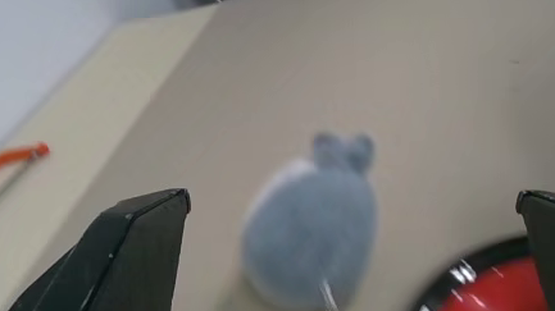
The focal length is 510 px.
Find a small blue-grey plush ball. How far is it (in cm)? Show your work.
Position in the image: (309, 232)
Edges: (309, 158), (309, 309)
Size in pixels = 309 − 158 = 151 px
True size ≈ 7.9 cm
Depth = focal length × true size / size in pixels = 510 × 7.9 / 151 = 26.7 cm
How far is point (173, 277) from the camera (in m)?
0.096
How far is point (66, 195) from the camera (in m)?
0.474
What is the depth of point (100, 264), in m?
0.068
